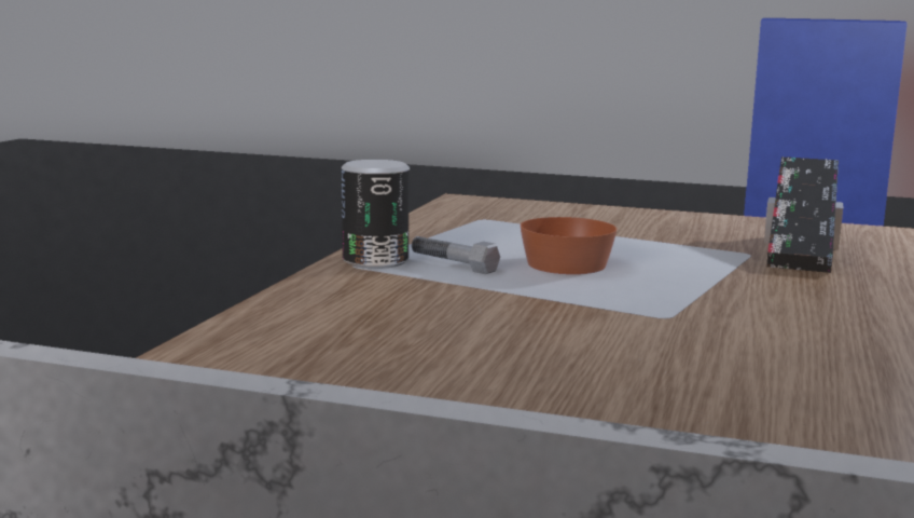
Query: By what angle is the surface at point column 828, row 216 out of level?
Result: Roughly 22 deg.
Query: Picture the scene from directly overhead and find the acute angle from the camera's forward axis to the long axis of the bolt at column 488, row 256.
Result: Roughly 53 deg.
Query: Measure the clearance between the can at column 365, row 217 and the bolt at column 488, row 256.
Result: Roughly 0.4 cm.
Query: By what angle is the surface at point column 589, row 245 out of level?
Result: Roughly 79 deg.
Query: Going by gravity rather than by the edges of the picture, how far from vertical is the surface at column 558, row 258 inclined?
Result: Roughly 15 deg.
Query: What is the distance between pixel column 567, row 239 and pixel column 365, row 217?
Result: Roughly 21.7 cm.
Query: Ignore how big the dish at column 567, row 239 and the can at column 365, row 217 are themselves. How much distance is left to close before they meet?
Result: Roughly 12.3 cm.
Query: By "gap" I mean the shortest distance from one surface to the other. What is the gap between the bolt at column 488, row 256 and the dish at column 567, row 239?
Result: Roughly 3.2 cm.
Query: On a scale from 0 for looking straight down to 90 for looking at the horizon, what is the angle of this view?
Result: Roughly 76 deg.
